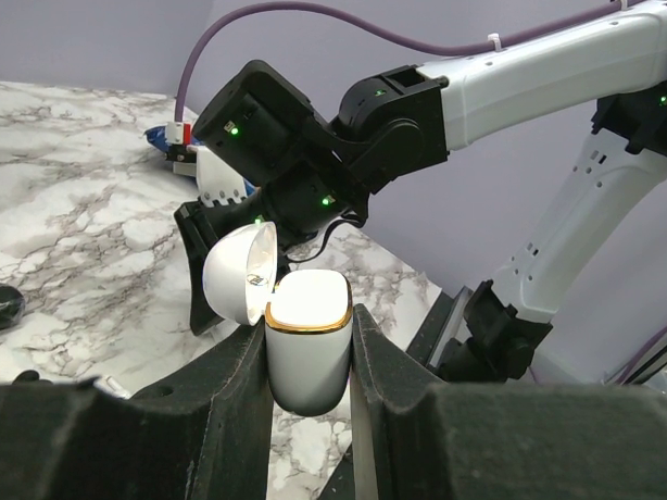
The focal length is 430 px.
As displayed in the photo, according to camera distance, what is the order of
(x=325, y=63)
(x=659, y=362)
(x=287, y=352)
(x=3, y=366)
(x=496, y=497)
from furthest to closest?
(x=325, y=63) > (x=659, y=362) > (x=3, y=366) > (x=287, y=352) > (x=496, y=497)

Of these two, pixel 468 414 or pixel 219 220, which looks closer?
pixel 468 414

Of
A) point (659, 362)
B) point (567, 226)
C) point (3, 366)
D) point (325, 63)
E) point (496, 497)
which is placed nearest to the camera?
point (496, 497)

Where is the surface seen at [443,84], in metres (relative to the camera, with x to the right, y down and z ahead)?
(0.075, -0.112, 0.290)

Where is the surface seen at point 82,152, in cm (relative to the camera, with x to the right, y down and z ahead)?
(-34.4, -13.3, 57.8)

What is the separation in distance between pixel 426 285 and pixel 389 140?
51.2cm

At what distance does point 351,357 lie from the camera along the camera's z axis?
11.1 centimetres

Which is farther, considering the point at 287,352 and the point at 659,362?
the point at 659,362

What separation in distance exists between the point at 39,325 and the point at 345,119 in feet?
0.972

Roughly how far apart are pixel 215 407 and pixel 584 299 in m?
0.790

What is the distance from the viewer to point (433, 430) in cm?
3.6

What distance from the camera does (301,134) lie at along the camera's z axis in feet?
0.952

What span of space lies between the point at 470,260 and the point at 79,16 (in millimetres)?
778

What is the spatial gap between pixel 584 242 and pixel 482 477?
1.451 ft

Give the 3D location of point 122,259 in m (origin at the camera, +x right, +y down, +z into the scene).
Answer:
(-0.225, 0.010, 0.450)

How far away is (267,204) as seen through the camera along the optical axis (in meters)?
0.329

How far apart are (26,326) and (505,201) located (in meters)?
0.693

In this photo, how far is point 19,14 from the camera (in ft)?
2.006

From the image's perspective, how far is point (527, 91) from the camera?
30.3 centimetres

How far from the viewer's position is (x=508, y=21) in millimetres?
668

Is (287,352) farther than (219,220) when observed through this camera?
No

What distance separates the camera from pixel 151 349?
0.375 m

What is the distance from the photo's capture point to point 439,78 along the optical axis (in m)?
0.295
